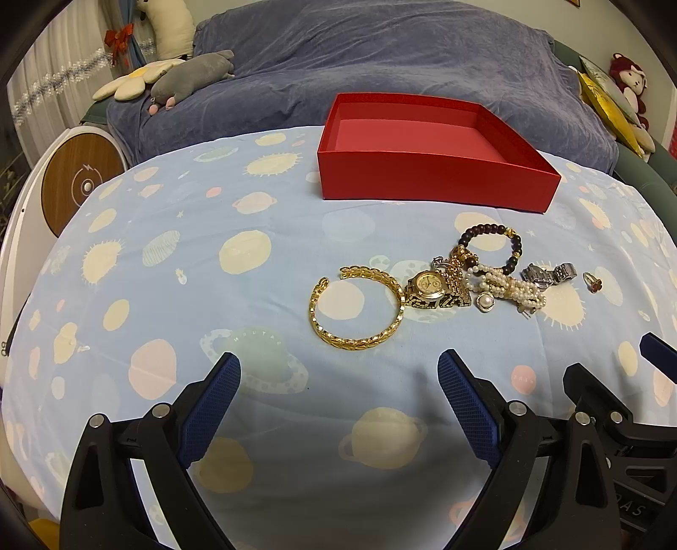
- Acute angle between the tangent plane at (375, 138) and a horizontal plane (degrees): 1
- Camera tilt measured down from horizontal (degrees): 51
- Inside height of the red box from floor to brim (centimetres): 5
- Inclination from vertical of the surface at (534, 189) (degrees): 0
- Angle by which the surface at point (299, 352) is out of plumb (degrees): 90
